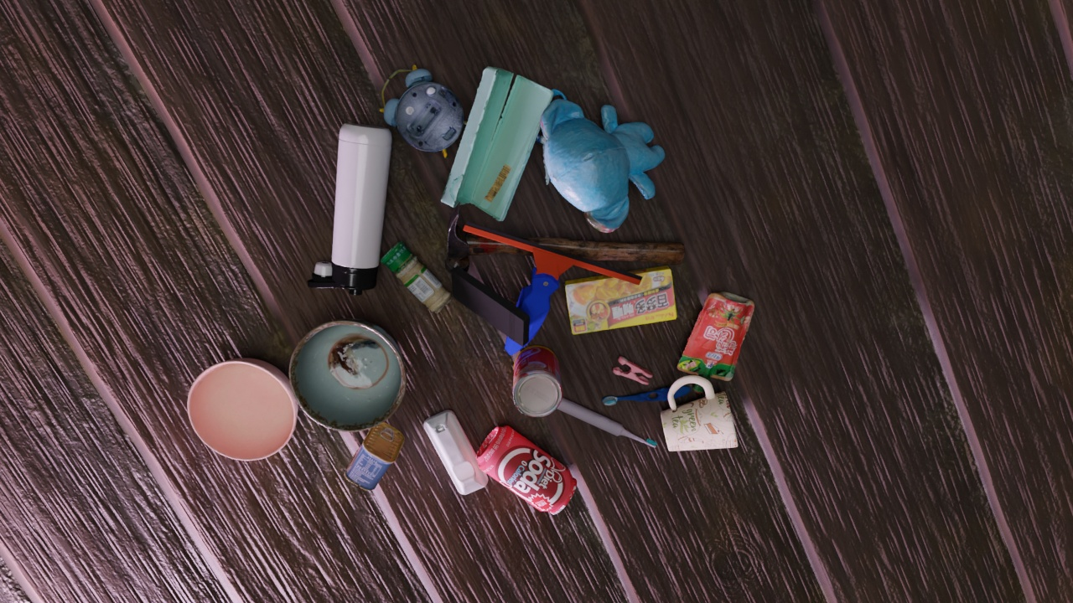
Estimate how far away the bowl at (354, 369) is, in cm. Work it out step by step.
Opposite edges: (288, 375), (406, 375)
Physical span ≈ 16.6 cm
Span in the image = 406 - 288 = 118 px
Focal length ≈ 770 px
Depth = focal length * physical span / span in the image = 770 * 16.6 / 118 = 108.3 cm
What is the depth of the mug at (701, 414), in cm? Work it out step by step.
Opposite edges: (660, 415), (733, 415)
Physical span ≈ 10.5 cm
Span in the image = 733 - 660 = 73 px
Depth = focal length * physical span / span in the image = 770 * 10.5 / 73 = 110.8 cm
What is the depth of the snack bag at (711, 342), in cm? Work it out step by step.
Opposite edges: (730, 293), (703, 376)
Physical span ≈ 12.7 cm
Span in the image = sqrt((730 - 703)^2 + (376 - 293)^2) = 87 px
Depth = focal length * physical span / span in the image = 770 * 12.7 / 87 = 112.4 cm
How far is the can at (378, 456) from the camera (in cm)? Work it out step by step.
Opposite edges: (393, 426), (358, 486)
Physical span ≈ 10.0 cm
Span in the image = sqrt((393 - 358)^2 + (486 - 426)^2) = 69 px
Depth = focal length * physical span / span in the image = 770 * 10.0 / 69 = 111.6 cm
